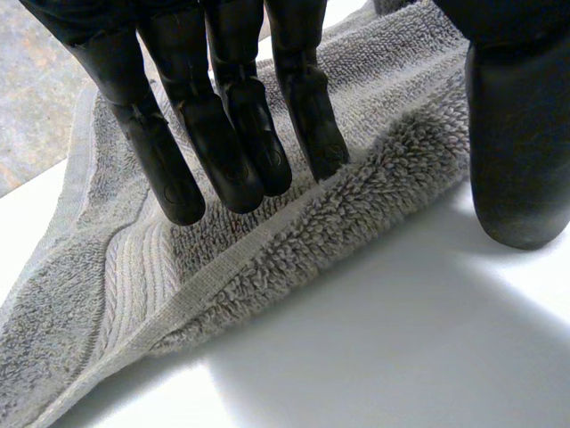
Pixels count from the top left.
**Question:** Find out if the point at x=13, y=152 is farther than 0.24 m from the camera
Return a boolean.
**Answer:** True

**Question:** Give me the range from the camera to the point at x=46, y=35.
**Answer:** 0.54 m.

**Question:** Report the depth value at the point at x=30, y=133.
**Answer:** 0.58 m.

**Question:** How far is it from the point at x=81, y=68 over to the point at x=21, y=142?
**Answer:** 0.16 m.

